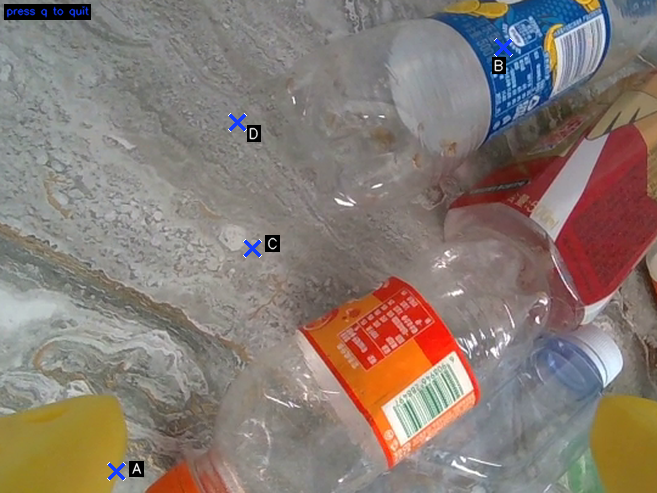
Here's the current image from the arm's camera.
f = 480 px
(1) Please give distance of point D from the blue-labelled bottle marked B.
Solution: 10.5 cm
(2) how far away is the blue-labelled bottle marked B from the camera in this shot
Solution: 17.0 cm
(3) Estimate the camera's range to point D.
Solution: 19.4 cm
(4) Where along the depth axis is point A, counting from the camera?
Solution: 9.5 cm
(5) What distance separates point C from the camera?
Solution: 19.5 cm
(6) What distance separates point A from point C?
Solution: 11.0 cm
